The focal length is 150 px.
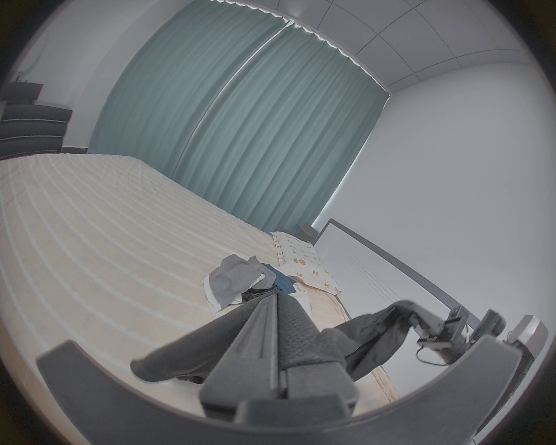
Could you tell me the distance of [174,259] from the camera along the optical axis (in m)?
0.476

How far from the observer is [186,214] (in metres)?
0.821

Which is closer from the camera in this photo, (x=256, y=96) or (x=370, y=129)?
(x=256, y=96)

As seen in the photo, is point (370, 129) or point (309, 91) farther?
point (370, 129)

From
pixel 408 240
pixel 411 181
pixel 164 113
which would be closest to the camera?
pixel 408 240

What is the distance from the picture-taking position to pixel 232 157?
1491mm

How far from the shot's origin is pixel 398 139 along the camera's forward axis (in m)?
1.062

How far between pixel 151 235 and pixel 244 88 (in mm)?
1682

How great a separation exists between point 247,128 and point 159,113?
1080mm

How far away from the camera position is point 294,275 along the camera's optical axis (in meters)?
0.841

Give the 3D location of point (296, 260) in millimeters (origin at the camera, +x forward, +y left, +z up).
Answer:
(929, -123, -242)

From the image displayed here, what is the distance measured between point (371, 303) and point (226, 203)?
1585 mm

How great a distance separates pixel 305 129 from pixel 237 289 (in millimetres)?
1687

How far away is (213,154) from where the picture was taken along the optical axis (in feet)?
4.767

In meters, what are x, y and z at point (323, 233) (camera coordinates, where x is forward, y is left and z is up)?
(1.476, -0.465, -0.109)

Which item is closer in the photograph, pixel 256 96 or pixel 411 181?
pixel 411 181

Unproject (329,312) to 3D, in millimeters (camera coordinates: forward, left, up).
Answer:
(731, -291, -499)

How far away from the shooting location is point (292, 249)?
1.089 m

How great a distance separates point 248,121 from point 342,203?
1.316 metres

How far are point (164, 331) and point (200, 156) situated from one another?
163.1cm

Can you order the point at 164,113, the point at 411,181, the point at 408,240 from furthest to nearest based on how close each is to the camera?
the point at 164,113 → the point at 411,181 → the point at 408,240

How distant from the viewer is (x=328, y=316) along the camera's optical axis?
2.276ft

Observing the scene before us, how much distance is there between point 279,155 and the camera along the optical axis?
1.550 m
